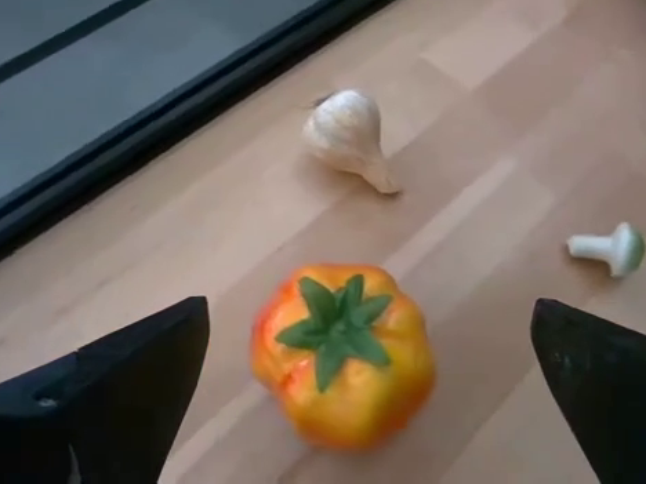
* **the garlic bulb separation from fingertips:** 15.2 cm
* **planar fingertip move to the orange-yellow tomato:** 0.7 cm to the left / 4.2 cm down
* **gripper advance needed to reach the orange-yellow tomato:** 4.9 cm
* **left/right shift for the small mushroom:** 13.8 cm to the right
